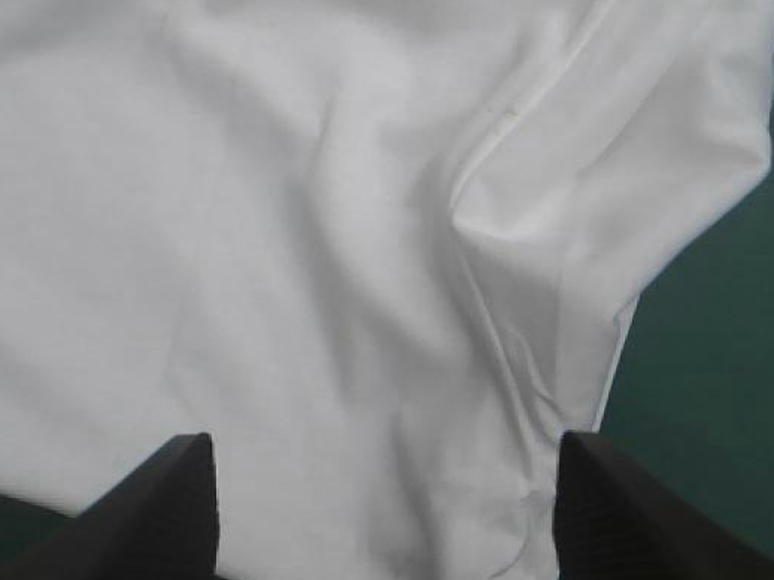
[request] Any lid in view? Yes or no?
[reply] no
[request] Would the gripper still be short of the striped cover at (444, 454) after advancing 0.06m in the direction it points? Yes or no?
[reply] not in frame
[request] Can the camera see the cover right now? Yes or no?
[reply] yes
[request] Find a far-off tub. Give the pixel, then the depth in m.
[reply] far-off tub not found
